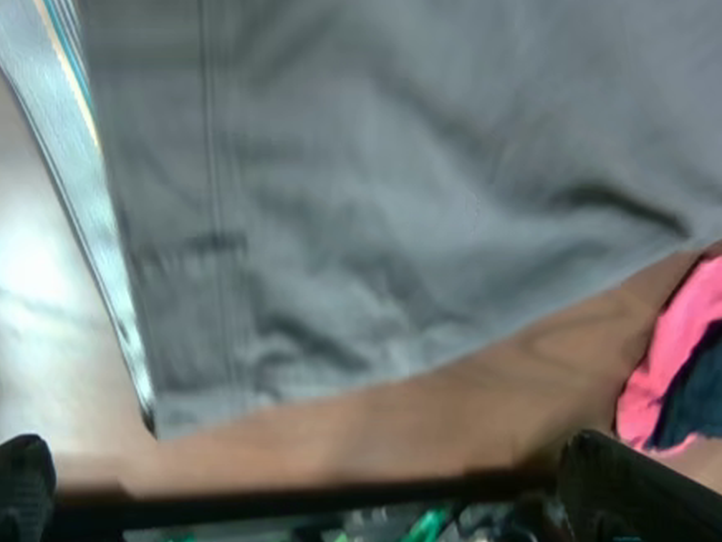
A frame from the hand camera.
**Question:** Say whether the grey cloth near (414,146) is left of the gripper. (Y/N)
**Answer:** N

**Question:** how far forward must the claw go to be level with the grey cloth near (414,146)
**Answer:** Approx. 6.7 inches

